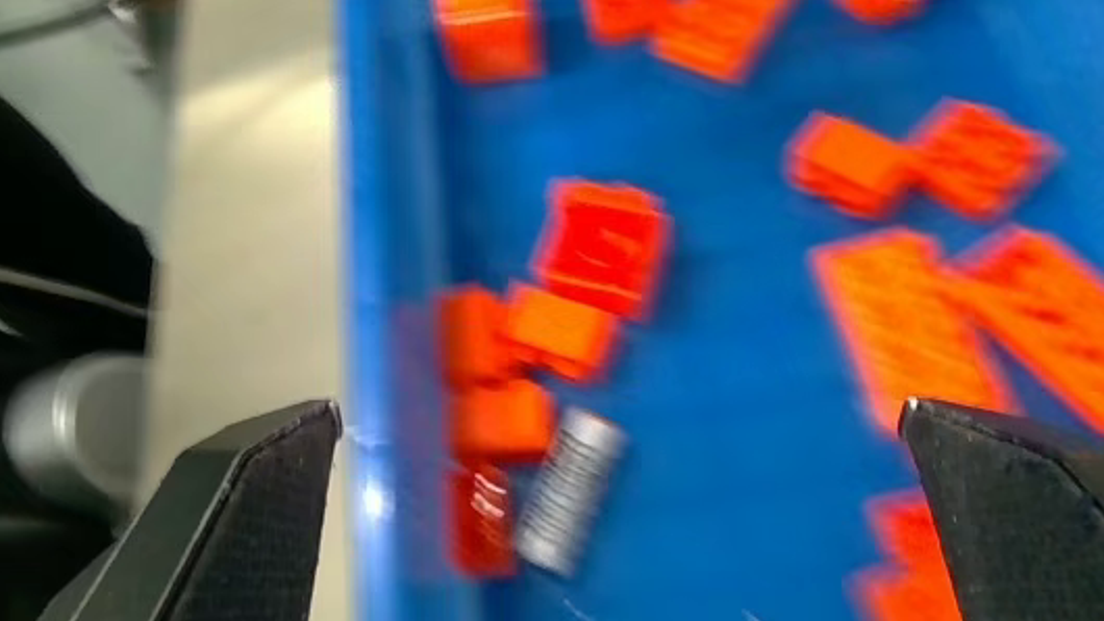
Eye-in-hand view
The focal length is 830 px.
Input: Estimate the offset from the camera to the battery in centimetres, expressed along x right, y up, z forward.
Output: (1.5, -4.8, 23.4)
